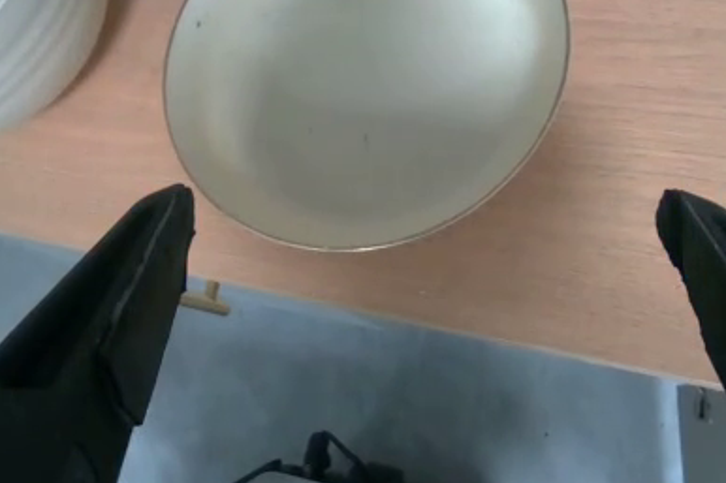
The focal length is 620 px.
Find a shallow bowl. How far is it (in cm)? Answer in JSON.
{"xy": [371, 62], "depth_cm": 25.0}
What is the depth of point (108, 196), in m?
0.25
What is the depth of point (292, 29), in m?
0.26
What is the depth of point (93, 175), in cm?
25.7
